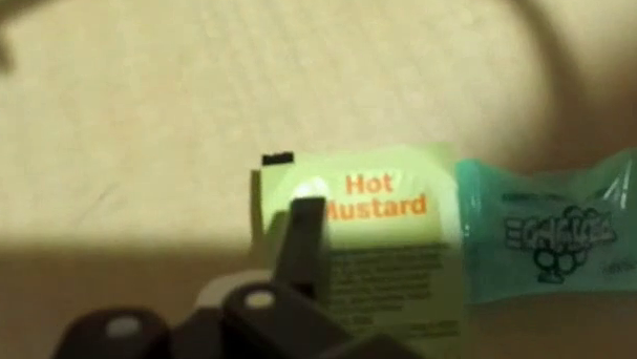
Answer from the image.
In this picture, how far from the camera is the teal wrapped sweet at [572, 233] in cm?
18.7
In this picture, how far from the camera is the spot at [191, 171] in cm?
20.6
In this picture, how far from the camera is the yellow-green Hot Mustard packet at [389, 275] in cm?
17.8
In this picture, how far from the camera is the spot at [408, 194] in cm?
18.2
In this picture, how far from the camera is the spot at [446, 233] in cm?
17.9
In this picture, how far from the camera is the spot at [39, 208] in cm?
20.6
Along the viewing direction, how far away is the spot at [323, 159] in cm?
19.2
